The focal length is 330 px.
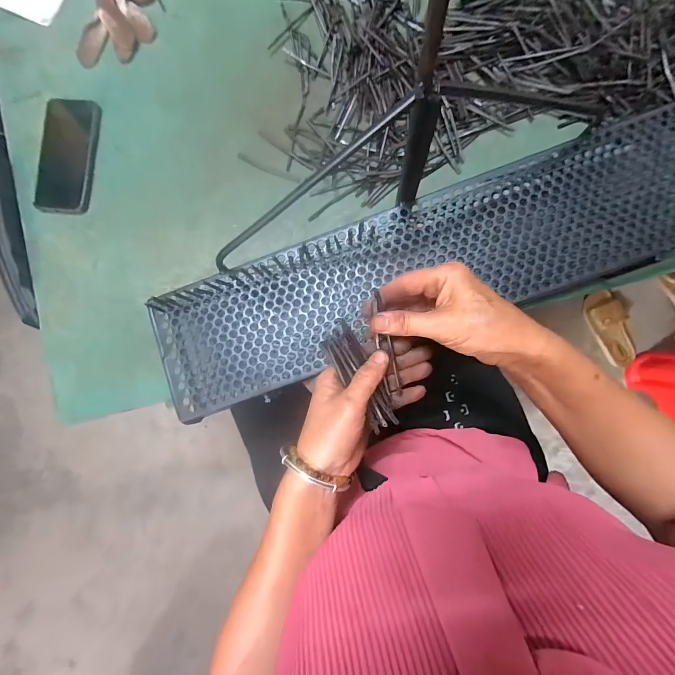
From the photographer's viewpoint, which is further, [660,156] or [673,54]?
[673,54]

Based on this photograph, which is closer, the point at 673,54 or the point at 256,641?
the point at 256,641

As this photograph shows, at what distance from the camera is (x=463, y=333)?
0.254 meters

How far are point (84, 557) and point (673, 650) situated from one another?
1.519 m

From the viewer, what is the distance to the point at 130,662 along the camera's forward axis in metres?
1.081

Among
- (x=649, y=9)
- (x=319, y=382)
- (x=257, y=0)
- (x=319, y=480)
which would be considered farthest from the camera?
(x=257, y=0)

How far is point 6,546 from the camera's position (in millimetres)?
1079

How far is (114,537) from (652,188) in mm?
1526

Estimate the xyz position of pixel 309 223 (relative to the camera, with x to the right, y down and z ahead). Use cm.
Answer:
(-3.8, -15.3, 45.0)

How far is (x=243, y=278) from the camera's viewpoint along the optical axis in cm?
36.7

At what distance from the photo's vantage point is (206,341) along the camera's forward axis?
1.178ft

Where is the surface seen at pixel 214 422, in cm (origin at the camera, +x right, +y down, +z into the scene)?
(-39.5, 27.3, 107.6)

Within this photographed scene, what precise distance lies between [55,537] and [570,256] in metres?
1.597

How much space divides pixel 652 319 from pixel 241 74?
1261mm

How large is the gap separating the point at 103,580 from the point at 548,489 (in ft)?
4.711

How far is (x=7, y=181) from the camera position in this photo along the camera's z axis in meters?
0.472

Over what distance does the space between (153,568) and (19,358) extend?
0.810 meters

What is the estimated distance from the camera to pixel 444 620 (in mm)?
188

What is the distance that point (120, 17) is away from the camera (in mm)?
489

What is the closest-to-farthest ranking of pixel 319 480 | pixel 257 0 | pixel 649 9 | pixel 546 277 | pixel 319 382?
1. pixel 319 480
2. pixel 319 382
3. pixel 546 277
4. pixel 649 9
5. pixel 257 0

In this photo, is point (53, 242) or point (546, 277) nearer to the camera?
point (546, 277)

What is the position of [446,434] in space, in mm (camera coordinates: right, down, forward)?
(135, 120, 414)

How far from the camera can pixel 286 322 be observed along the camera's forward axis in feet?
1.177
